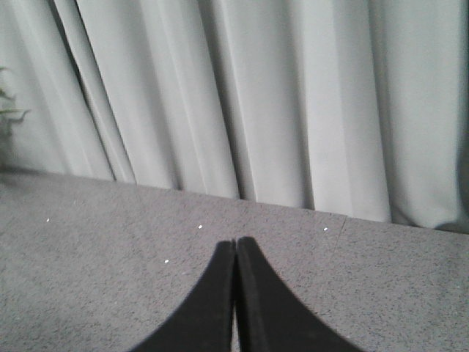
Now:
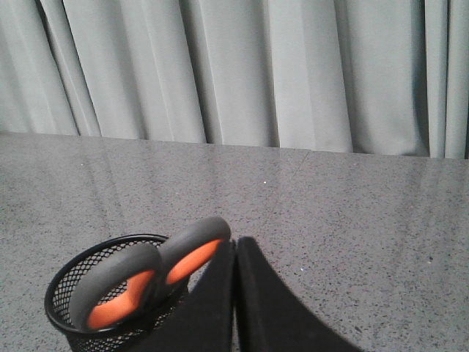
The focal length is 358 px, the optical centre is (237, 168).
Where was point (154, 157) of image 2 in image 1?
[190, 217]
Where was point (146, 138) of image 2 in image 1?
[180, 189]
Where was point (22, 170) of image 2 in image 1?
[65, 231]
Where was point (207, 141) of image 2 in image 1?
[241, 197]
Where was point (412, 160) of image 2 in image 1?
[455, 239]
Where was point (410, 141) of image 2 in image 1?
[451, 210]
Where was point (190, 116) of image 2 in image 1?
[223, 173]
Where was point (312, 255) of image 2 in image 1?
out of view
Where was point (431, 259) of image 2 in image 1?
out of view
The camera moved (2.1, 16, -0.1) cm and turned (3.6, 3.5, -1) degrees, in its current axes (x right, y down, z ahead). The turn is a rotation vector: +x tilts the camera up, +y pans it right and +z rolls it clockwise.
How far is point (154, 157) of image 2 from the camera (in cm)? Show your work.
Match in image 1: (190, 217)
Lens distortion: small
With the camera's turn undone = (190, 217) rotated by (-3.6, -3.5, 1) degrees = (166, 240)
Parallax in y = 240 − 157 = 83 px
Pixels from centre = 240 − 168 = 72 px
Depth = (focal length × move down − pixels from centre × move ahead) / parallax = (358 × 16 − 72 × (-0.1)) / 83 = (5728 − (-7.2)) / 83 = 5735.2 / 83 = 69.1 cm
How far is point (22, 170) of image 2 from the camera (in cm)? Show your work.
Match in image 1: (65, 231)
Lens distortion: small
With the camera's turn undone = (65, 231) rotated by (-3.6, -3.5, 1) degrees = (33, 254)
Parallax in y = 254 − 170 = 84 px
Pixels from centre = 254 − 168 = 86 px
Depth = (focal length × move down − pixels from centre × move ahead) / parallax = (358 × 16 − 86 × (-0.1)) / 84 = (5728 − (-8.6)) / 84 = 5736.6 / 84 = 68.3 cm
